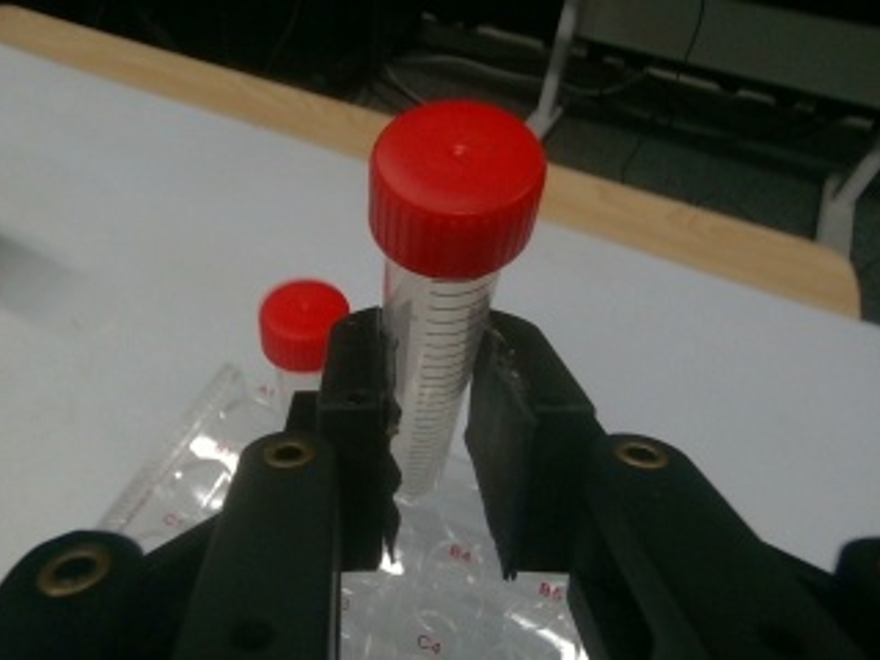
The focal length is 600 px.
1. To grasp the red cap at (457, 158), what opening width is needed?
0.016 meters
